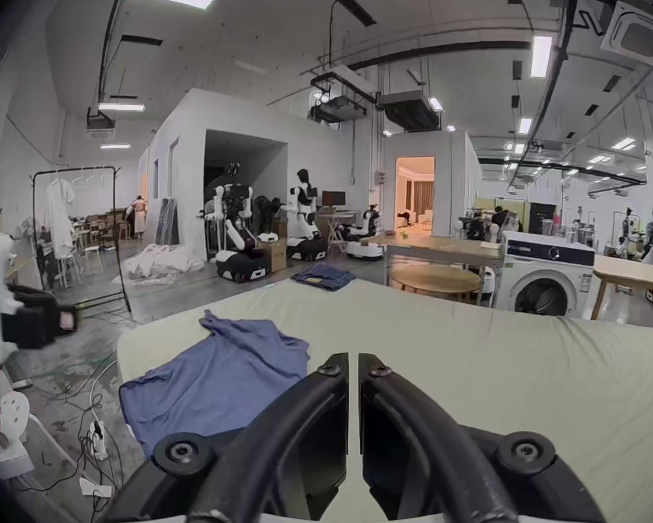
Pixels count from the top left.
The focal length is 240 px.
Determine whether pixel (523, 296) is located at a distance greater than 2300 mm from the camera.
no

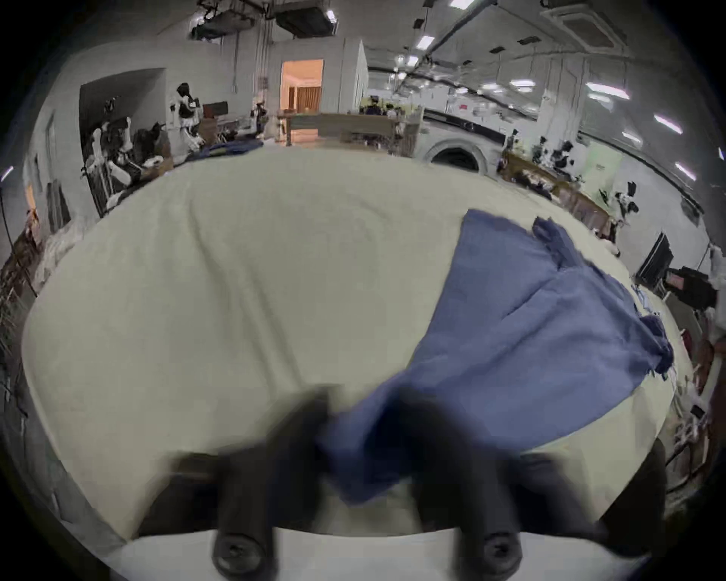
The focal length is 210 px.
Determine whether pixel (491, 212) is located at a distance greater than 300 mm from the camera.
yes

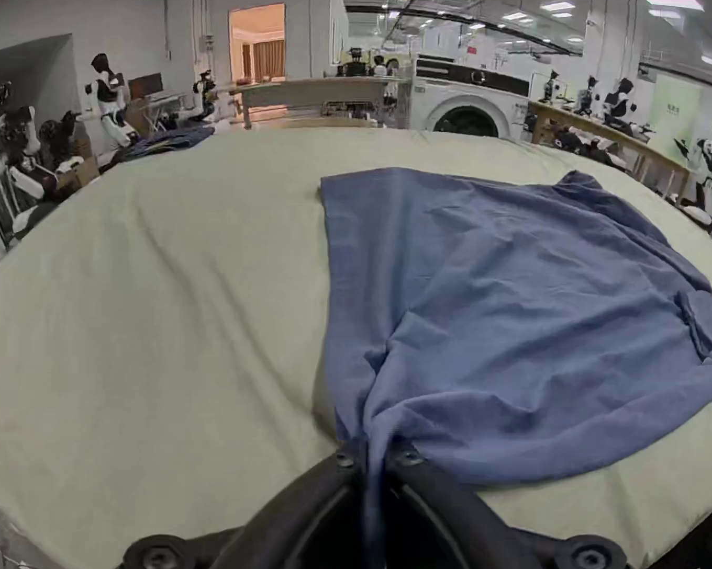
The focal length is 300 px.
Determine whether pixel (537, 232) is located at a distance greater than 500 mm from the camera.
no

